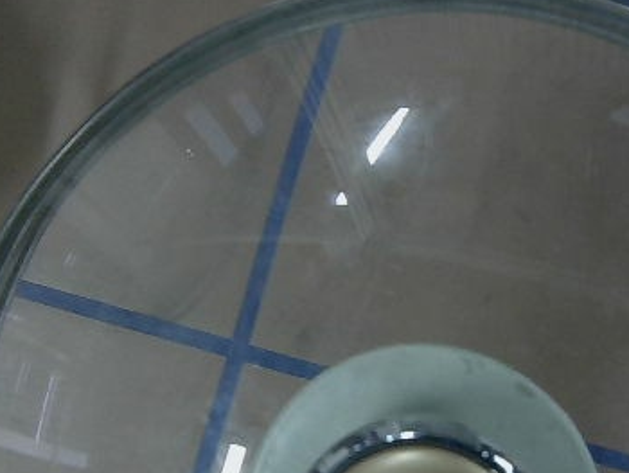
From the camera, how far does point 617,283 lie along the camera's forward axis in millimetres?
446

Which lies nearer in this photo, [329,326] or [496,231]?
[496,231]

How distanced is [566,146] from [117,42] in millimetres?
242

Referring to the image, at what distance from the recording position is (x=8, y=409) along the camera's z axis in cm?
27.2

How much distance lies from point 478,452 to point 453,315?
30.5cm

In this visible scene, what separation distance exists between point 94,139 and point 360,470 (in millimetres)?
113

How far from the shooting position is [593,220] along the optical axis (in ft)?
1.39

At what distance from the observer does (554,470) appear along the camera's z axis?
0.17 metres

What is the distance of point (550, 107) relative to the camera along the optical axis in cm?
39.2

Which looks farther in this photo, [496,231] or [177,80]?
[496,231]

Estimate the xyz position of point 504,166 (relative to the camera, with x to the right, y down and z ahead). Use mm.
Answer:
(93, -34, 404)

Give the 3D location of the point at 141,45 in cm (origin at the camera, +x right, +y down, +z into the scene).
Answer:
(-9.3, -10.2, 45.6)

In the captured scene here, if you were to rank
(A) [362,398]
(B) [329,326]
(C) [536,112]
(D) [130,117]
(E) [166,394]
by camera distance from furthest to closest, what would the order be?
(B) [329,326], (E) [166,394], (C) [536,112], (D) [130,117], (A) [362,398]

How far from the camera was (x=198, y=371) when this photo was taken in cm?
44.1

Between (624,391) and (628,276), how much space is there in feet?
0.21

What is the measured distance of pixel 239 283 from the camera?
0.43 metres

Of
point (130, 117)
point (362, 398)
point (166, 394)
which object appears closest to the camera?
point (362, 398)

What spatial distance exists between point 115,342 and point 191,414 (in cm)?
5.7

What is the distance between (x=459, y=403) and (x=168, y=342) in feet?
0.92

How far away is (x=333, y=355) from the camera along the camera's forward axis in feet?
1.47

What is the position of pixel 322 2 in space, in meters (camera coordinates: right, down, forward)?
(0.002, -0.060, 0.217)

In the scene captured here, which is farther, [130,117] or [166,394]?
[166,394]

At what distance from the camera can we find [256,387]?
1.513ft
